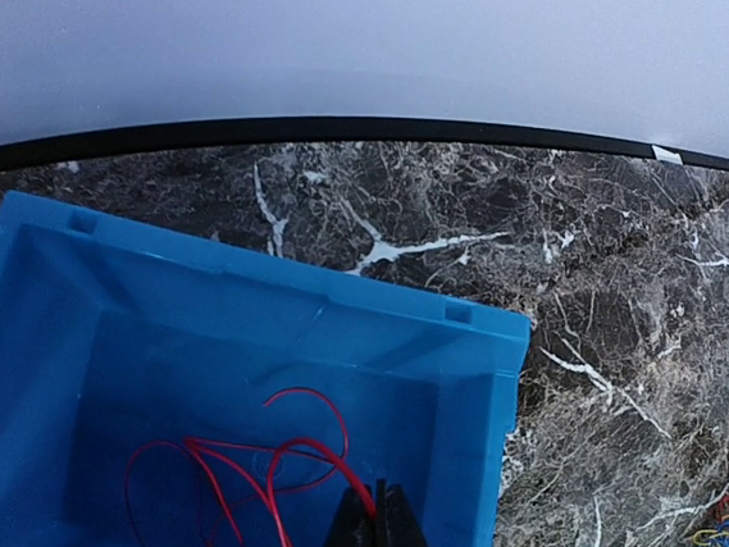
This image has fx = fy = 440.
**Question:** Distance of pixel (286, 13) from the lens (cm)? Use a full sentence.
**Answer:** Looking through the camera, pixel (286, 13) is about 22 cm away.

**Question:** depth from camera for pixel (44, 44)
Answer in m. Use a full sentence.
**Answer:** Relative to the camera, pixel (44, 44) sits at a depth of 0.18 m.

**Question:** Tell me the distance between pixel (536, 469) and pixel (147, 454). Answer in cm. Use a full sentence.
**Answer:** The vector from pixel (536, 469) to pixel (147, 454) has a length of 24 cm.

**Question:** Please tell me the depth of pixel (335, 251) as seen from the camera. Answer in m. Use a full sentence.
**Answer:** The camera sees pixel (335, 251) at a depth of 0.27 m.

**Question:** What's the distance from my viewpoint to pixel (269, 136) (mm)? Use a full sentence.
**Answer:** The range from the camera to pixel (269, 136) is 305 mm.

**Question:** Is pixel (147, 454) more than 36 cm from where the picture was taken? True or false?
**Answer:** False

